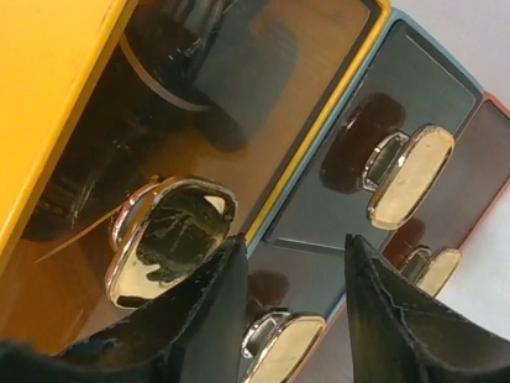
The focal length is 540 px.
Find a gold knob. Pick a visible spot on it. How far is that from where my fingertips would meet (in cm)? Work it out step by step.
Where the fingertips would meet: at (294, 245), depth ≈ 15.0 cm
Gold knob: at (173, 220), depth ≈ 13.6 cm
Forward = object depth - fingertip depth = 13.6 - 15.0 = -1.4 cm
Right of the fingertips ≈ -3.1 cm
Down from the fingertips ≈ -0.8 cm
Total distance = sqrt(forward^2 + right^2 + down^2) = sqrt((-1.4)^2 + (-3.1)^2 + (-0.8)^2) = 3.5 cm
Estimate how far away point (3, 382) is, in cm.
3.4
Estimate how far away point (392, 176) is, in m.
0.168
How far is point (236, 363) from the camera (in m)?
0.122
